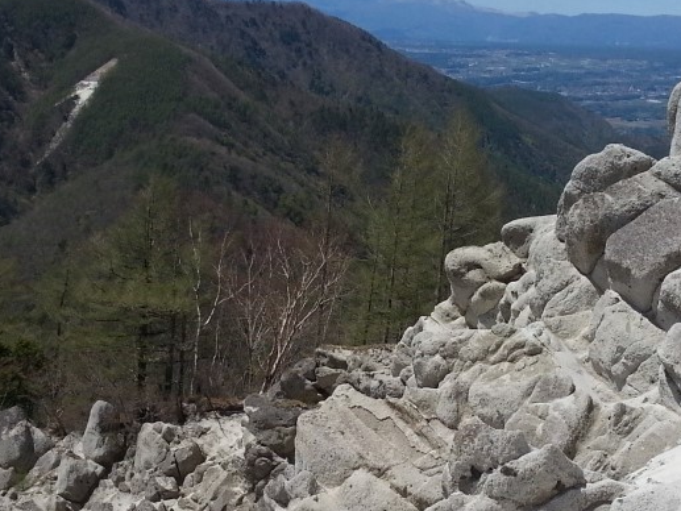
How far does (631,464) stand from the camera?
13744mm

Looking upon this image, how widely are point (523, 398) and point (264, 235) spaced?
106 ft

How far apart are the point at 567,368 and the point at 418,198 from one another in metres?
18.2

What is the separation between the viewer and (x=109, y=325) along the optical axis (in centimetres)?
2987

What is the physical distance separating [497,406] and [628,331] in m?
2.62

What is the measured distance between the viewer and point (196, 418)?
21.9 m

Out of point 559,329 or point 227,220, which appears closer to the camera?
point 559,329

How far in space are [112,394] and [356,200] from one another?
1804cm

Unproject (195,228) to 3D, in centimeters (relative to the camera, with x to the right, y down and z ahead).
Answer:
(-441, -83, 3243)

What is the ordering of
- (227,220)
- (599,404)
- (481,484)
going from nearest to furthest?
(481,484), (599,404), (227,220)

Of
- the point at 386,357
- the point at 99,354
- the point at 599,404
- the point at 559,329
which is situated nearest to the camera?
the point at 599,404

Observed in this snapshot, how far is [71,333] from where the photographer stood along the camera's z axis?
31.0 metres

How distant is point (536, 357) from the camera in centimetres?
1665

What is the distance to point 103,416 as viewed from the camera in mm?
21866

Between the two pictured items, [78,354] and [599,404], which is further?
[78,354]

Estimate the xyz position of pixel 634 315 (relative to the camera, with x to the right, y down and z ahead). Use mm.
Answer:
(4834, 990, 17022)

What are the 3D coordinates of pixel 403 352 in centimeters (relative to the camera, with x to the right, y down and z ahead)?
(123, 188, 2035)

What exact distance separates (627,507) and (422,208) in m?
23.4

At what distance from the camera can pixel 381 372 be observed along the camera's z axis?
66.3 ft

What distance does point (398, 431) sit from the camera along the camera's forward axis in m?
17.0

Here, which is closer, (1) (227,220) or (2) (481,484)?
(2) (481,484)

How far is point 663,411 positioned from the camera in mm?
14598

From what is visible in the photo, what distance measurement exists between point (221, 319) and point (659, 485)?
2358 centimetres
